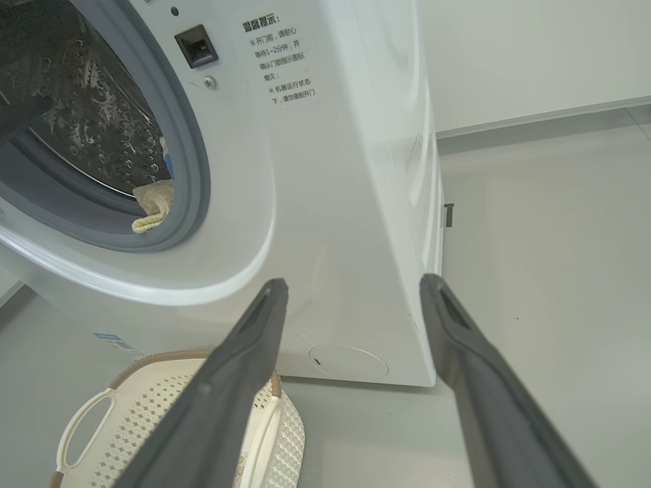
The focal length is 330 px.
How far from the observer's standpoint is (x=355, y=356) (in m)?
0.383

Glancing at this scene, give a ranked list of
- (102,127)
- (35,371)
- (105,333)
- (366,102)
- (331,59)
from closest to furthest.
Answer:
(331,59), (366,102), (102,127), (105,333), (35,371)

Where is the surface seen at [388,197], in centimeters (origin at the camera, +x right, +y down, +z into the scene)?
(4.5, -3.3, 23.6)

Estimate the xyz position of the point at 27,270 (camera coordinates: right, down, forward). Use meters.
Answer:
(-0.386, 0.034, 0.446)

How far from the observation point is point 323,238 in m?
0.262

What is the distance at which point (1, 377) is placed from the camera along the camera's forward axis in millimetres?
758

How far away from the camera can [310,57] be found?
0.568 ft

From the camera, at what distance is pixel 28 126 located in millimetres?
392

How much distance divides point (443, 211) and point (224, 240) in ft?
1.408

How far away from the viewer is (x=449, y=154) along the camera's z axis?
79.0 cm

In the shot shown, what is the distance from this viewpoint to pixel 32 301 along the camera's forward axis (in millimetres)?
958

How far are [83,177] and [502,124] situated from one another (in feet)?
2.414

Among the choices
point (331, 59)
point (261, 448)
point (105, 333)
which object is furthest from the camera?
point (105, 333)

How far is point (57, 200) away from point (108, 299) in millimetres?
137

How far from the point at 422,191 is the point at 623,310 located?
1.056 ft

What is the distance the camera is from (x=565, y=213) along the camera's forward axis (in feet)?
1.790

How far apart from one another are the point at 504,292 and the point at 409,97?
0.332 metres

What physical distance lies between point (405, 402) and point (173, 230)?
1.133 ft

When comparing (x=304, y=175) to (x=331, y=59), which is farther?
(x=304, y=175)

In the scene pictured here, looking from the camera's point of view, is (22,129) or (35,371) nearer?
(22,129)

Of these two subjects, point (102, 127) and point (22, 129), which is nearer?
point (22, 129)

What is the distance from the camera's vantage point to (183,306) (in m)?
0.403

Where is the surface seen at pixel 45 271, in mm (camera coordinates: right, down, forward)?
(-353, 35, 435)
